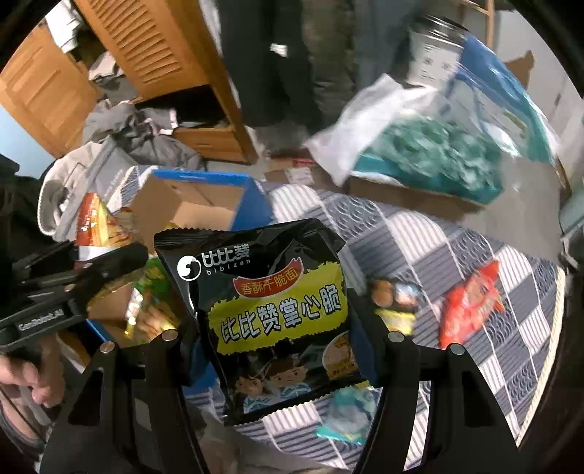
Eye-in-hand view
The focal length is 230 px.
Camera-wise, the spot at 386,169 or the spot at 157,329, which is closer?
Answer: the spot at 157,329
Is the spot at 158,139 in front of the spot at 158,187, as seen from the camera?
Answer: nope
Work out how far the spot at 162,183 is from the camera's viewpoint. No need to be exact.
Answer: 39 centimeters
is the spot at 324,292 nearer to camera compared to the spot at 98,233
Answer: yep
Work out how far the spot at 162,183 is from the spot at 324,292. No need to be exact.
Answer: 41 centimeters
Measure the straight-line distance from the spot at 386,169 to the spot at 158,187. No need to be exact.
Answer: 44 centimeters
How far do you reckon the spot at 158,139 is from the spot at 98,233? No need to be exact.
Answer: 93 centimeters
